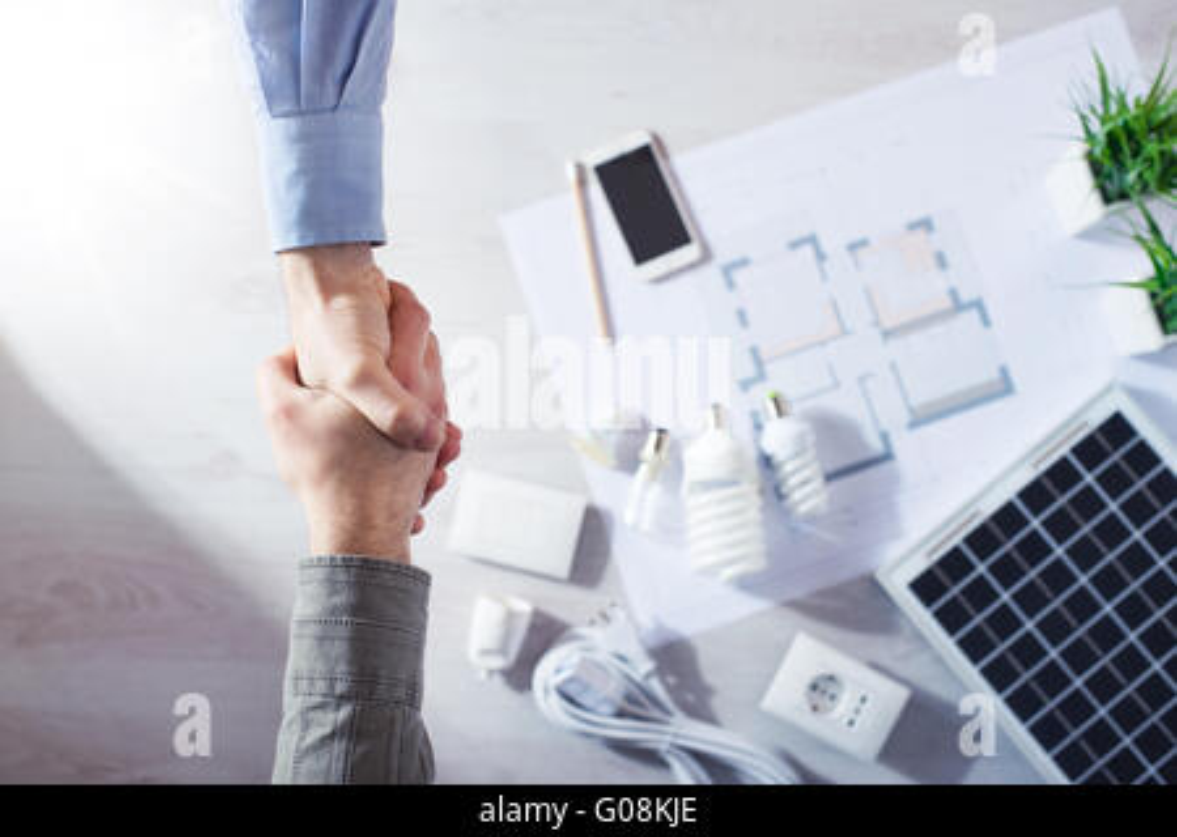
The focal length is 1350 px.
| the architectural blueprint near (864, 304) len | 0.6 meters |
| camera-to-architectural blueprint near (864, 304) distance | 1.2 meters |
| the white power cable near (639, 704) or the gray jacket sleeve near (357, 676) nearer camera | the gray jacket sleeve |
| width of the gray jacket sleeve near (357, 676) | 0.1 meters |
| the smartphone near (647, 205) observed depth | 1.2 meters |
